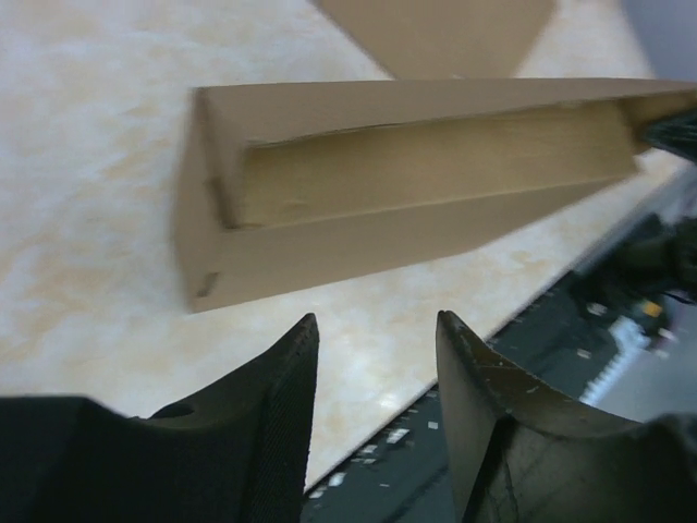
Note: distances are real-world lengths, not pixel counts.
Q: Please estimate how far pixel (26,126) lies from pixel (679,295).
A: 62.9 cm
Q: Could you check if pixel (48,248) is closer to the camera than 10 cm?
A: no
Q: checking depth order, pixel (541,288) or pixel (223,95) nearer the camera?
A: pixel (223,95)
Q: From this vantage point, how far off is pixel (375,329)?
A: 39.8 cm
Q: Please identify which of pixel (468,337) and pixel (26,126) is nearest the camera.
A: pixel (468,337)
Q: Depth reading at pixel (679,295)?
A: 50.7 cm
Q: How far is pixel (375,329) from pixel (48,248)?
A: 24.1 cm
